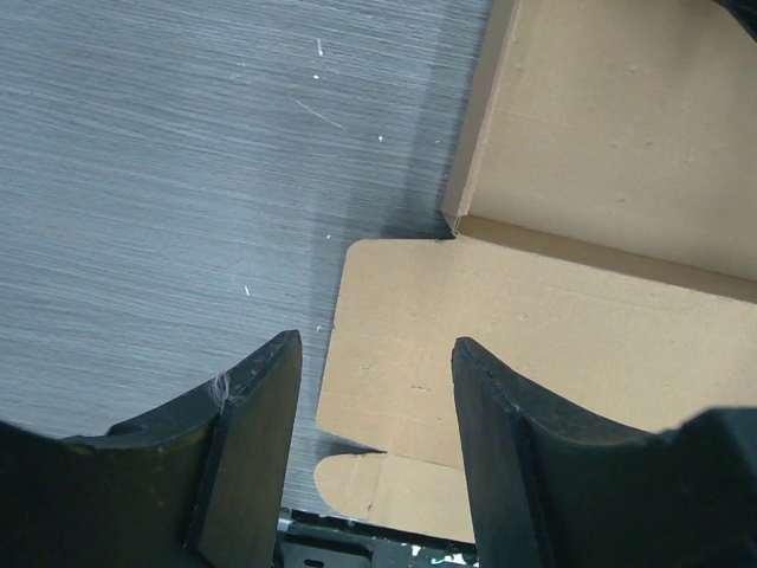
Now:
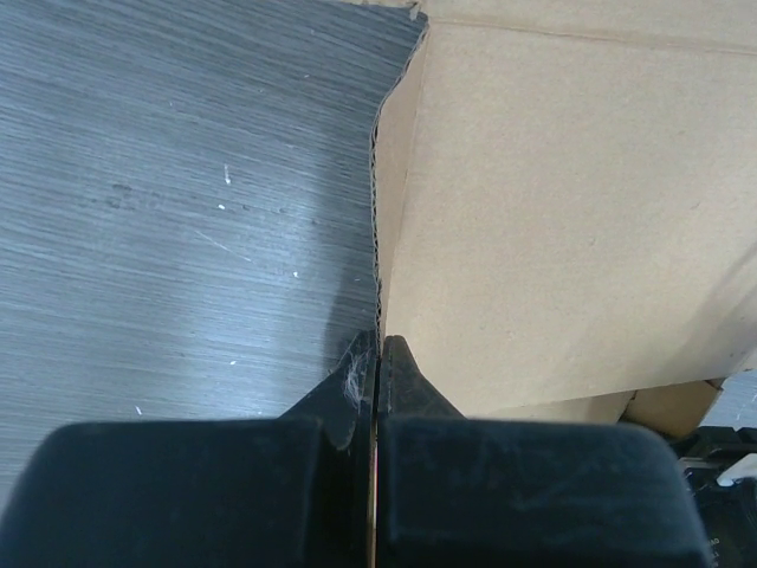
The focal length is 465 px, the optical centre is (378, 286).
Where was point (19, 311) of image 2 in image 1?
[162, 185]
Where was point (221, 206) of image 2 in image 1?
[316, 76]
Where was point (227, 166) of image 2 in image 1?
[320, 39]
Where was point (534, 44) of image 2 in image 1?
out of view
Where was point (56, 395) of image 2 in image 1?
[181, 272]
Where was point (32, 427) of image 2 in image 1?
[161, 307]
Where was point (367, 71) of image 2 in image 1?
out of view
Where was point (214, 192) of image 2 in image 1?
[310, 64]
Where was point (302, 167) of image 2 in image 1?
[379, 34]
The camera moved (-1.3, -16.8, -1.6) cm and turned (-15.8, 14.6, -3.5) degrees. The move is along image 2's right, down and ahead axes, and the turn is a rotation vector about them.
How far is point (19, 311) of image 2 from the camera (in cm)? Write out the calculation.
In image 1: (162, 185)
Lens distortion: small
Corrected for the turn = (162, 185) rotated by (15.8, -14.6, 3.5) degrees = (-34, -20)
Disparity in y = -20 - 311 = -331 px
Pixels from centre = -20 - 286 = -306 px
Depth = (focal length · move down - pixels from centre · move ahead) / disparity = (465 · (-16.8) - (-306) · (-1.6)) / (-331) = (-7812 - 489.6) / (-331) = -8301.6 / (-331) = 25.1 cm
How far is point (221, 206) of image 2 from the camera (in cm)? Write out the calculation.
In image 1: (316, 76)
Lens distortion: small
Corrected for the turn = (316, 76) rotated by (15.8, -14.6, 3.5) degrees = (183, -141)
Disparity in y = -141 - 206 = -347 px
Pixels from centre = -141 - 286 = -427 px
Depth = (focal length · move down - pixels from centre · move ahead) / disparity = (465 · (-16.8) - (-427) · (-1.6)) / (-347) = (-7812 - 683.2) / (-347) = -8495.2 / (-347) = 24.5 cm
